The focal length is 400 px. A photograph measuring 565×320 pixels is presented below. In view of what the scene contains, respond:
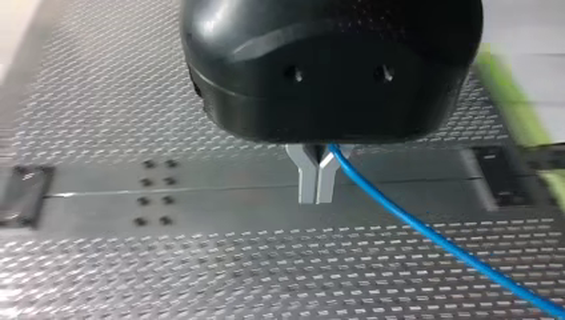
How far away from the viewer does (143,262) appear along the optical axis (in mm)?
471

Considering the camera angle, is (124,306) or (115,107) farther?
(115,107)

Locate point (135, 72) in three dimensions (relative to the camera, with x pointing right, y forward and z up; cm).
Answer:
(-25.1, 67.1, 16.5)

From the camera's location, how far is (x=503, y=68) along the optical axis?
2.265ft

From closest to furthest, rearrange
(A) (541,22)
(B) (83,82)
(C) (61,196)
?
(C) (61,196) < (B) (83,82) < (A) (541,22)

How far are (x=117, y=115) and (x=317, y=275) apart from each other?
0.385 metres

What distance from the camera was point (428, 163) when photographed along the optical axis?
56.5 cm

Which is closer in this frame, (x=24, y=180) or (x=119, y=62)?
(x=24, y=180)

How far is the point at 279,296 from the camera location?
44.8cm

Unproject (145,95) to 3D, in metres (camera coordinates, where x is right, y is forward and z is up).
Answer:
(-0.222, 0.640, 0.122)

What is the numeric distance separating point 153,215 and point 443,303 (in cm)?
35.6

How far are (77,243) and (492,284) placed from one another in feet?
1.588

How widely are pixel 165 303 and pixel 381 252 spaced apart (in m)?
0.252

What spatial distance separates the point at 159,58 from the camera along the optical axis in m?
0.694

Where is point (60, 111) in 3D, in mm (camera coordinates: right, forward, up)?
(-343, 616, 93)

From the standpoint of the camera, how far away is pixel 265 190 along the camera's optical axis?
1.751 ft

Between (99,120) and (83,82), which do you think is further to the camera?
(83,82)

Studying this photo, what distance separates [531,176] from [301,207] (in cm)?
31.7

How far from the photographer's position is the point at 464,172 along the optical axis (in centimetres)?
55.5

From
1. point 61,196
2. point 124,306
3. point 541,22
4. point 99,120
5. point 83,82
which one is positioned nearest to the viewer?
point 124,306

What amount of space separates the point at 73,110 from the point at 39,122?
1.98 inches

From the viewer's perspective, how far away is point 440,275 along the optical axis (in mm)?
468

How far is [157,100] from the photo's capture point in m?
0.633
